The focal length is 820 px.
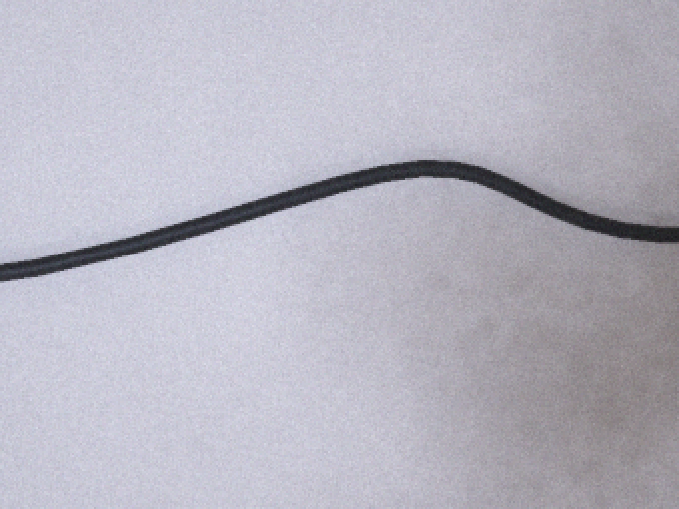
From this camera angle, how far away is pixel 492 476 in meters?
0.337

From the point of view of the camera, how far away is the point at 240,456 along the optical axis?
33.3 centimetres

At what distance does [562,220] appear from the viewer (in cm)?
32.4

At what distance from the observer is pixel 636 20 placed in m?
0.314

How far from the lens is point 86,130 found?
1.038ft

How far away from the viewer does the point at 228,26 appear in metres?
0.312

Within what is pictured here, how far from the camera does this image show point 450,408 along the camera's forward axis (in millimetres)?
333

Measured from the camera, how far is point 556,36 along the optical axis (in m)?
0.315

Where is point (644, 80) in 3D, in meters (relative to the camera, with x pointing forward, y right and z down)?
(0.317, 0.122, -0.070)

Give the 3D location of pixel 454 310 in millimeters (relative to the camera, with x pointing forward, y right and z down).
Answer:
(328, 46, 22)

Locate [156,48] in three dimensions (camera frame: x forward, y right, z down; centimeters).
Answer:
(31.3, -6.7, -7.6)

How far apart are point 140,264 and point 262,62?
8.9cm

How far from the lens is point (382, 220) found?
323mm
